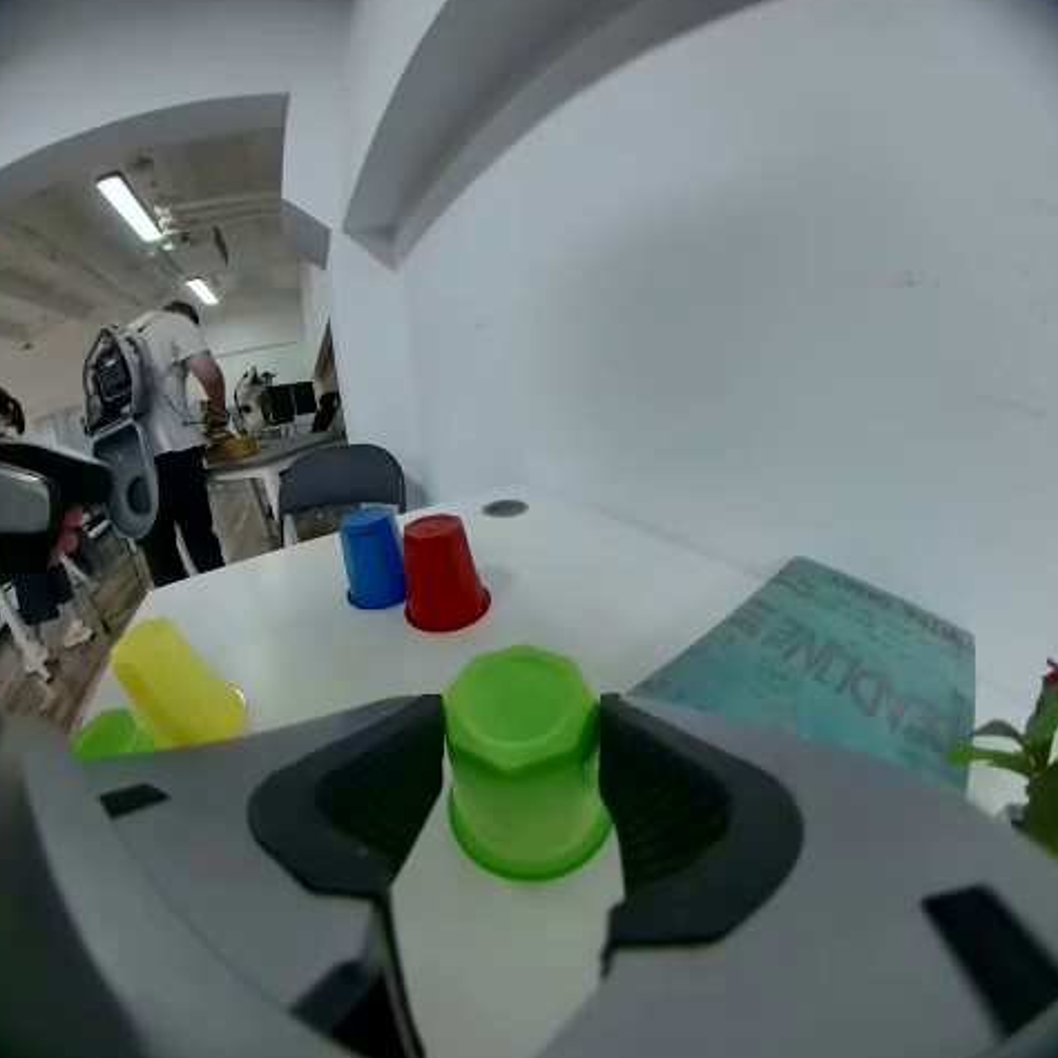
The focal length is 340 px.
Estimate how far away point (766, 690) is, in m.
0.14
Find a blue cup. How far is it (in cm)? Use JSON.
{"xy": [369, 532], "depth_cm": 26.7}
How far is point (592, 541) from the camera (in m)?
0.38
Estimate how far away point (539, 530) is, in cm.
41.7
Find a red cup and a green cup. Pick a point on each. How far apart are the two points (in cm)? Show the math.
Red cup: pixel (449, 594), depth ≈ 25.1 cm
Green cup: pixel (523, 715), depth ≈ 9.1 cm
Gap across the image ≈ 5.5 cm
Depth gap = 25.1 - 9.1 = 16.0 cm
Distance = √(gap across the image² + depth gap²) = √(5.5² + 16.0²) = 16.9 cm
